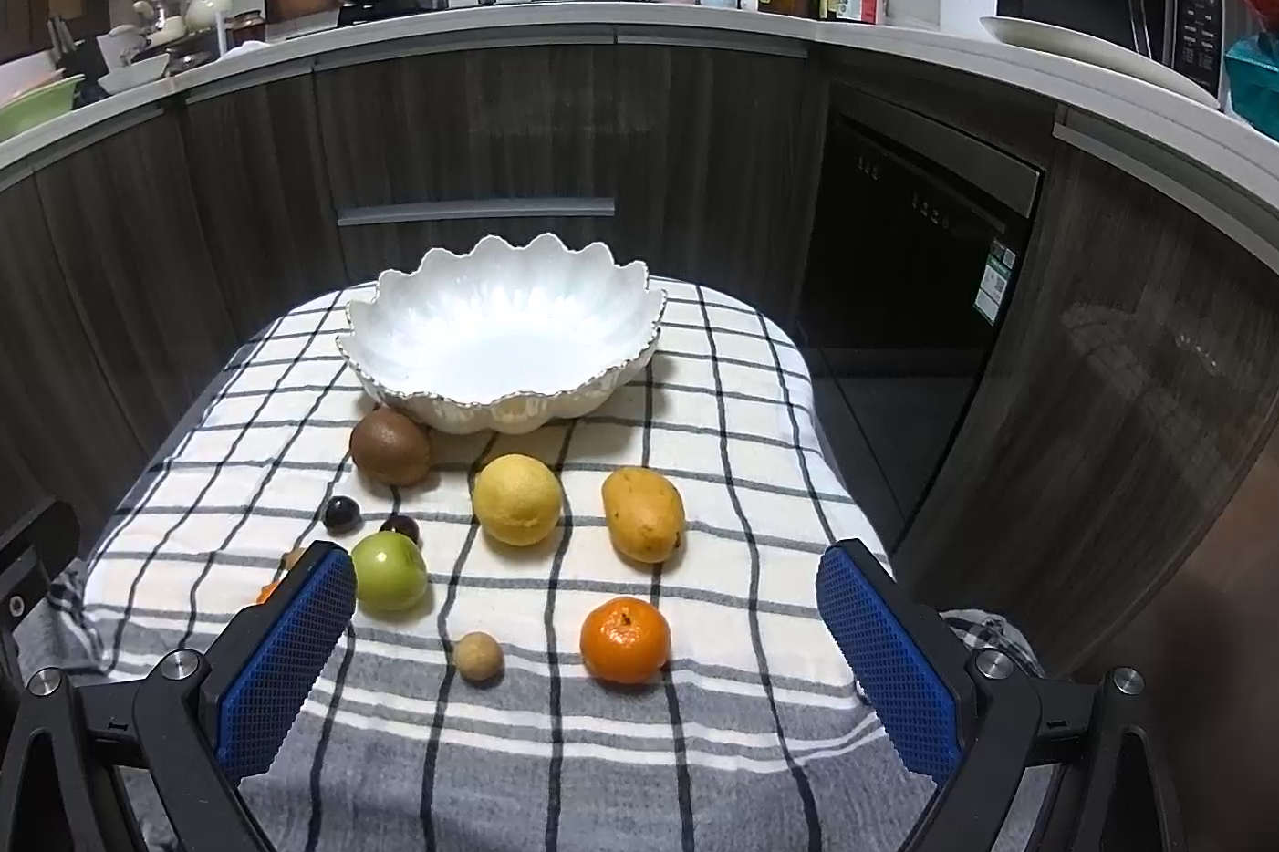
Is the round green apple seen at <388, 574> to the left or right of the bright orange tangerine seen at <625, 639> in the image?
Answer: left
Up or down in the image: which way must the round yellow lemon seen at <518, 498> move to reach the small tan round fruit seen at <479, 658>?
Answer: down
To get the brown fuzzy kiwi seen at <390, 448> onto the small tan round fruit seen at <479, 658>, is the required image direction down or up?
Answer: down
